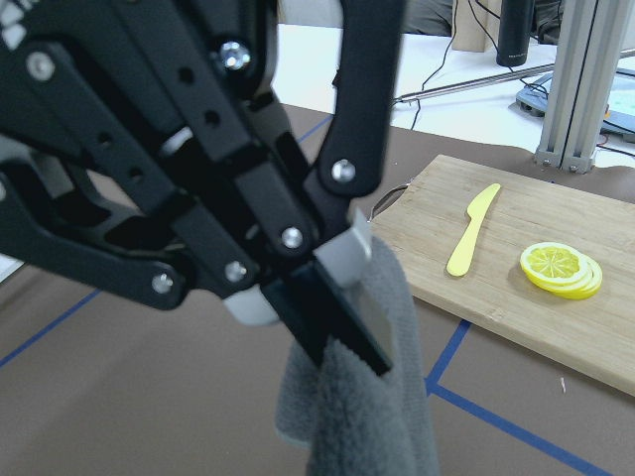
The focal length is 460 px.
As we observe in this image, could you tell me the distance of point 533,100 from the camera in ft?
3.16

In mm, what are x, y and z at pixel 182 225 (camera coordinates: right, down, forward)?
(-35, -3, 116)

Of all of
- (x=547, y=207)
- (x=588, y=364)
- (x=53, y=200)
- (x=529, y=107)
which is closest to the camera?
(x=53, y=200)

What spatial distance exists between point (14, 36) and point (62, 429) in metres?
0.44

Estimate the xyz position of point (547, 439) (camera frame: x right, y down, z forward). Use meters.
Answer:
(0.179, 0.159, 0.358)

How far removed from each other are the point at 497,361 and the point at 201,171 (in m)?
0.38

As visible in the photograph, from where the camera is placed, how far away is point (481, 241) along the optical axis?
51.2 cm

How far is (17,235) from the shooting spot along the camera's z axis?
4.76 inches

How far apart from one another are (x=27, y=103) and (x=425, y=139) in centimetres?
67.0

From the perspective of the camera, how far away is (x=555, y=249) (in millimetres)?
462

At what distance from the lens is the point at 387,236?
0.54 m

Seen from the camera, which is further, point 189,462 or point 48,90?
point 189,462

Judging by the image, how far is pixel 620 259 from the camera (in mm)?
463

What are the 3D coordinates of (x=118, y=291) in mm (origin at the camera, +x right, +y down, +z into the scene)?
(-55, 15, 126)

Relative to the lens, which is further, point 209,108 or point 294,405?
point 294,405

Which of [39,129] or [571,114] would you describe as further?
[571,114]

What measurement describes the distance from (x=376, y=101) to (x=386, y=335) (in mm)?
68

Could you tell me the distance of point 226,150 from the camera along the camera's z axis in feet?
0.34

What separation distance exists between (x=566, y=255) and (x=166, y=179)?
447 millimetres

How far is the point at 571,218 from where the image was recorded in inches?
20.43

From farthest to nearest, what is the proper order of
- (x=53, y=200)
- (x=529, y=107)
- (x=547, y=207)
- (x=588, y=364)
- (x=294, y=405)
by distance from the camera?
(x=529, y=107), (x=547, y=207), (x=588, y=364), (x=294, y=405), (x=53, y=200)

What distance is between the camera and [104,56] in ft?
0.33
